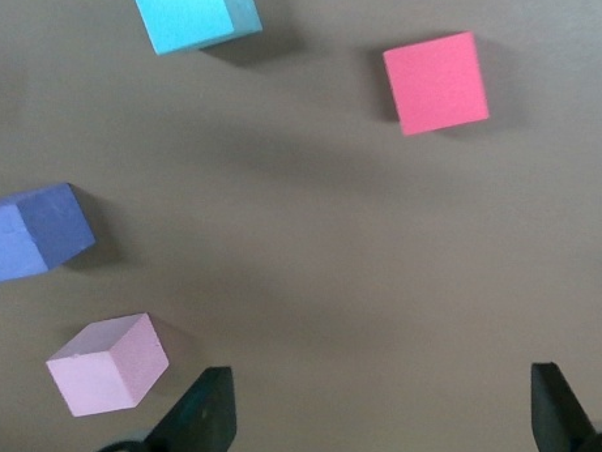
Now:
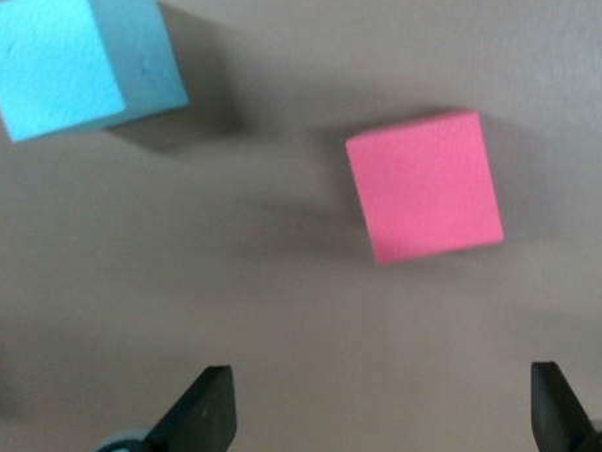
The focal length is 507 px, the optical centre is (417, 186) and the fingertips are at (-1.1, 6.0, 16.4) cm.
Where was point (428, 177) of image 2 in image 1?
[438, 78]
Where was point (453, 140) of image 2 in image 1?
[455, 53]
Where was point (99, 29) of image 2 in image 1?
out of view
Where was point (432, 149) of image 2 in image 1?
[441, 59]
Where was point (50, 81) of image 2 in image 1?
[182, 12]
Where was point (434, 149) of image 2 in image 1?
[441, 59]
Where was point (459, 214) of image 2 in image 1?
[458, 102]
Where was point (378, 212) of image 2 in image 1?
[405, 99]
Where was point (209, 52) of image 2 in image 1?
out of view
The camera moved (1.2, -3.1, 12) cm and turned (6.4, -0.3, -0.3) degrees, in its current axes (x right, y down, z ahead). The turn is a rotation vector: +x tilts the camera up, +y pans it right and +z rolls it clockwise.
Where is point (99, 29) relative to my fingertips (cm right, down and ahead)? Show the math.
Same point in image 1: out of view, so can't triangulate
Depth ≈ 22.2 cm
Right of the camera ≈ -14.1 cm
Down from the camera ≈ -7.0 cm
From the fingertips = (right, down, depth) − fingertips = (-14.1, -7.0, 22.2) − (-1.1, 6.0, 16.4) = (-13.0, -13.0, 5.8) cm
Would closing now pinch that exact spot? no
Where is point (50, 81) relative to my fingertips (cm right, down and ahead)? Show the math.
Same point in image 1: (182, 12)
Lens distortion: small
Without the rotation = (182, 12) rotated by (-6.4, 0.3, 0.3) degrees = (193, 72)
Parallax in x = 193 − 50 = 143 px
Pixels from centre = 193 − 417 = -224 px
Depth = (focal length × move right − pixels from centre × move ahead) / parallax = (507 × 1.2 − (-224) × 12) / 143 = (608.4 − (-2688)) / 143 = 3296.4 / 143 = 23.1 cm
Right of the camera ≈ -16.9 cm
Down from the camera ≈ -4.8 cm
From the fingertips = (right, down, depth) − fingertips = (-16.9, -4.8, 23.1) − (-1.1, 6.0, 16.4) = (-15.8, -10.8, 6.7) cm
Would closing now pinch that exact spot? no
